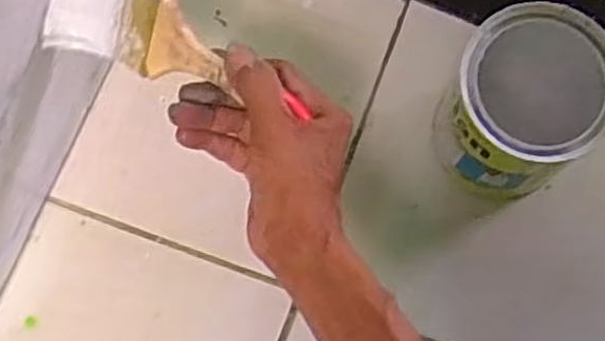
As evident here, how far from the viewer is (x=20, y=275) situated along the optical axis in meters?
0.59

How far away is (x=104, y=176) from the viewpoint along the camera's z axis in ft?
1.97

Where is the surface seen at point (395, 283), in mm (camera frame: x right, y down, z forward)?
(71, 86, 585)

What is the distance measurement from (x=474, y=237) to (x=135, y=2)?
294 mm

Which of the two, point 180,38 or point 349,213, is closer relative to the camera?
point 180,38

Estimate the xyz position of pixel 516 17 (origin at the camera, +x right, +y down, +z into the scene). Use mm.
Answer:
(139, -99, 507)

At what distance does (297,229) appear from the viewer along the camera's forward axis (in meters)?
0.42

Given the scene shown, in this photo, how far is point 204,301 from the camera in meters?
0.59

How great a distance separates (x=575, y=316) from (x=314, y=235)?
0.26 meters

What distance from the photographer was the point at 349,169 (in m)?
0.61

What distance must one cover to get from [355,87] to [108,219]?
0.22m

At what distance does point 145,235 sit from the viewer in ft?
1.96

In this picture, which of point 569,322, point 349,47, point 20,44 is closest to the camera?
point 20,44

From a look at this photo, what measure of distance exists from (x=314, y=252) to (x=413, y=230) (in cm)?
18.8

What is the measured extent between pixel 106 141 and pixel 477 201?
0.933ft

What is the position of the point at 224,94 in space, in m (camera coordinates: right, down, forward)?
(-0.046, -0.045, 0.474)

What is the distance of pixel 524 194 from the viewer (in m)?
0.58

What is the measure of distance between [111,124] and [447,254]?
10.71 inches

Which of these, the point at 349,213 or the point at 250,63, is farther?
the point at 349,213

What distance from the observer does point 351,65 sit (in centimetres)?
62.7

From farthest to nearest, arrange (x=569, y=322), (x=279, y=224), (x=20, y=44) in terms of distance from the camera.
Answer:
(x=569, y=322), (x=20, y=44), (x=279, y=224)

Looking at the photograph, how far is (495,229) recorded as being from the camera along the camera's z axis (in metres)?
0.58

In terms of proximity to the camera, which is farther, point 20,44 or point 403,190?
point 403,190
